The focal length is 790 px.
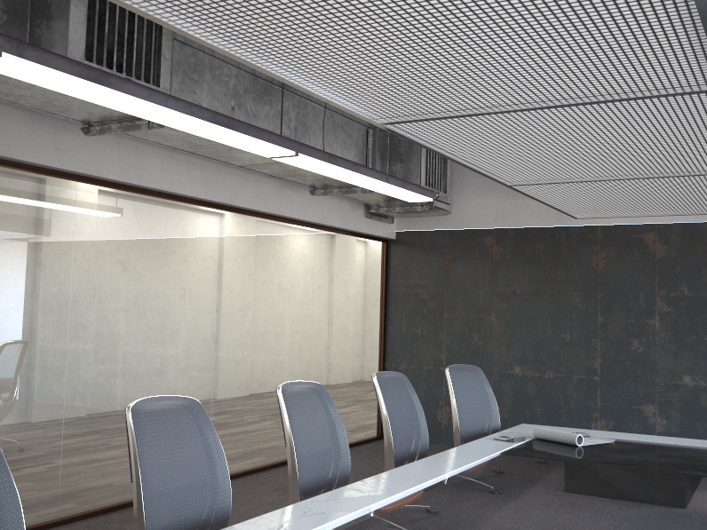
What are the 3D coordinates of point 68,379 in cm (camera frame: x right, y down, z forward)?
(-199, 80, 563)

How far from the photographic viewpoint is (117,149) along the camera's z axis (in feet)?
19.2

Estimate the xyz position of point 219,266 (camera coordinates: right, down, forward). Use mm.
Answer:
(-1179, 15, 7027)

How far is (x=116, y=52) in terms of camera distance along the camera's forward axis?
4.22m

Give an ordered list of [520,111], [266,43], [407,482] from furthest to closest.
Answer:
[407,482], [520,111], [266,43]

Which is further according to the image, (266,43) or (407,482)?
(407,482)

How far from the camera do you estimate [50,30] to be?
13.2 ft

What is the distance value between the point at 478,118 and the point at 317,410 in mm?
1658

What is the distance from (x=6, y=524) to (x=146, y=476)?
569 mm

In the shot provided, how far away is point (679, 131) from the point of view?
327 centimetres

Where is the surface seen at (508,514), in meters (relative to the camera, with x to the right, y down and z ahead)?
(0.60, 0.97, 3.05)

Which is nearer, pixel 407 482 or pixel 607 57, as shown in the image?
pixel 607 57

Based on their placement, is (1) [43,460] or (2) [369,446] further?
(2) [369,446]

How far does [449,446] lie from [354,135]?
4.05 meters

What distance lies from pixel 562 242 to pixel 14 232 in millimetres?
5652

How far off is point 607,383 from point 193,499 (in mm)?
6223

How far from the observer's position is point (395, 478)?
12.1ft

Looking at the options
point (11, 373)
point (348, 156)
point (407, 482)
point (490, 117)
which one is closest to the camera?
point (490, 117)

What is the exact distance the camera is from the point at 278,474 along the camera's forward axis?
7.39m

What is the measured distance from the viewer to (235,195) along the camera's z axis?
7026 millimetres

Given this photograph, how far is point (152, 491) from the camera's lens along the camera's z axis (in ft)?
9.41

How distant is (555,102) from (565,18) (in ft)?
2.66

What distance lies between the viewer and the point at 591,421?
8352mm
